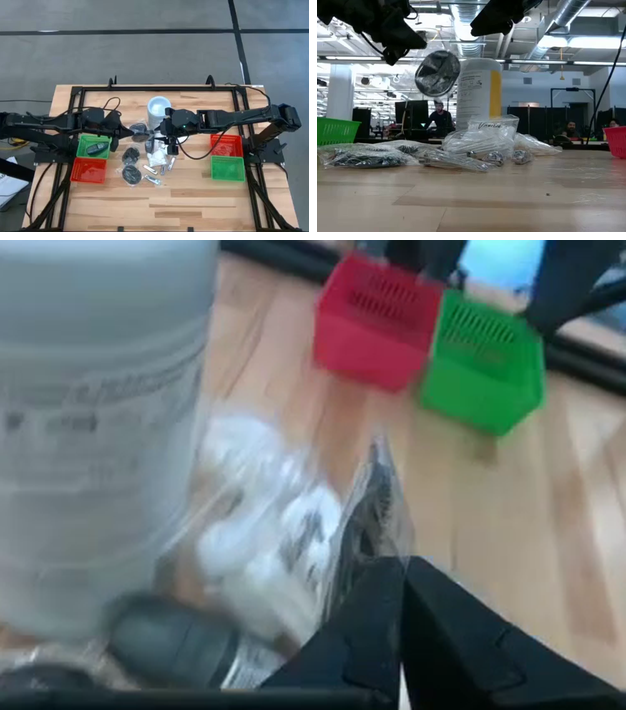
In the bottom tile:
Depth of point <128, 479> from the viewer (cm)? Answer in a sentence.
Looking through the camera, point <128, 479> is about 21.4cm away.
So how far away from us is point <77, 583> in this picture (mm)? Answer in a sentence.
From the lens, point <77, 583> is about 247mm away.
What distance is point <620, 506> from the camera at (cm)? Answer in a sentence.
The camera is separated from point <620, 506> by 48.5cm.
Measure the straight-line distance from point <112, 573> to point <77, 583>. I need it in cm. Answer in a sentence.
Measured in 3D, the distance from point <112, 573> to point <77, 583> is 1.5cm.
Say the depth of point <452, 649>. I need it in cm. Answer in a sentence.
From the lens, point <452, 649> is about 6.7cm away.
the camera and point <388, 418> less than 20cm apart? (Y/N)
N.
